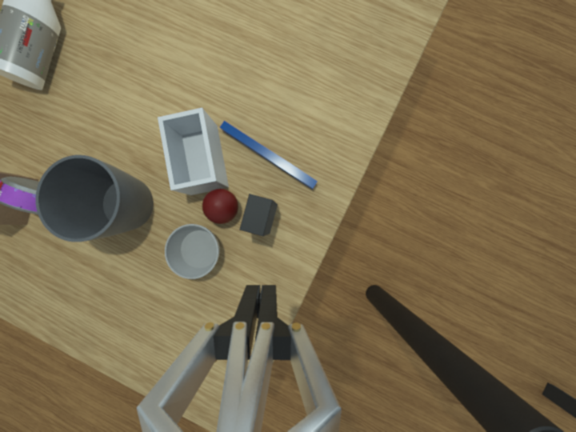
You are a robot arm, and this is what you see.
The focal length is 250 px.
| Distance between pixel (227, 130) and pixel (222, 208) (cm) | 13.7 |
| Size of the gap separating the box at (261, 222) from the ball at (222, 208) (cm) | 2.3 |
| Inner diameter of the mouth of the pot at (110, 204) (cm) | 11.0 |
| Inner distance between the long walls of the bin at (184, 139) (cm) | 5.5 |
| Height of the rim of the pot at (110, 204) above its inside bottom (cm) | 9.7 |
